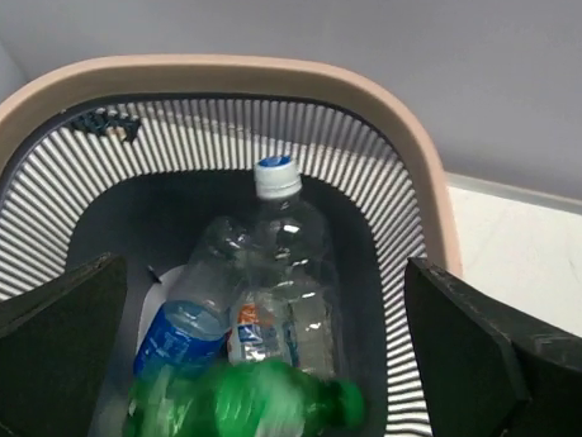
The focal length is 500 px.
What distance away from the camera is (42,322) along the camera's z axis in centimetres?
9.9

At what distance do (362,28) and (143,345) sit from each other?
1.127 ft

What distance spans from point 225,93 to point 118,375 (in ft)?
0.782

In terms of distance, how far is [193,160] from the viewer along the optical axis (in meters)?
0.358

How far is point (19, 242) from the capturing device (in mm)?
279

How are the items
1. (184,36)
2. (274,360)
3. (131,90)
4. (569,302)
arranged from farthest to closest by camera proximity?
(569,302) → (184,36) → (274,360) → (131,90)

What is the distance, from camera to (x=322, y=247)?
404 mm

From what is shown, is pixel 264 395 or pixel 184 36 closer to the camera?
pixel 264 395

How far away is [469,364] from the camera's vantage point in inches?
3.84

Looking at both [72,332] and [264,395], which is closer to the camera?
[72,332]

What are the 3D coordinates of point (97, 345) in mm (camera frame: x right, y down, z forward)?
(-50, 33, 128)

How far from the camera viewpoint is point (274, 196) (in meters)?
0.342

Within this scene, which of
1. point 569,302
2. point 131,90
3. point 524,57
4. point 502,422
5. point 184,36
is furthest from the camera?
point 569,302

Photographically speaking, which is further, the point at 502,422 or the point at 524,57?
the point at 524,57

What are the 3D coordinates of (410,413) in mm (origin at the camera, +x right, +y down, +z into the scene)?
(64, 105, 269)

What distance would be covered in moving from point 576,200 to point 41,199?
0.602 meters

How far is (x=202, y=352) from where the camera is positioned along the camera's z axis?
421mm

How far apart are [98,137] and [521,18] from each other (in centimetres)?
34.6

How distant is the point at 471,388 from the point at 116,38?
54.4 cm

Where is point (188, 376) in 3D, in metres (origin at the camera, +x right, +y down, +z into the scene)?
(-0.080, 0.123, 0.387)

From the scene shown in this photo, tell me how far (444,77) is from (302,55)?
0.468 feet

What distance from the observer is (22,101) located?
0.842 feet

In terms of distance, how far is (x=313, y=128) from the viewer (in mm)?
318
